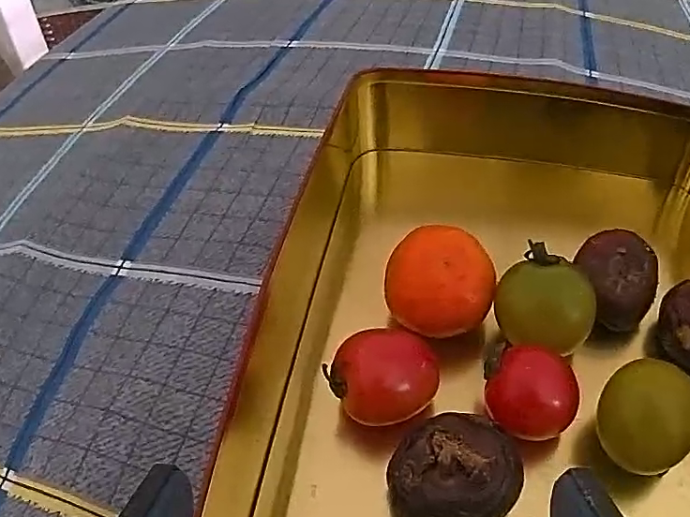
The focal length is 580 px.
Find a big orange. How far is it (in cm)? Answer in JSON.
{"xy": [439, 281], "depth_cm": 19.2}
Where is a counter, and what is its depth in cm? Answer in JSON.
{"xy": [67, 342], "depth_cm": 22.3}
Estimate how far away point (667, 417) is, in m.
0.157
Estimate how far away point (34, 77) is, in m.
0.389
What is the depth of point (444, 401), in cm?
20.0
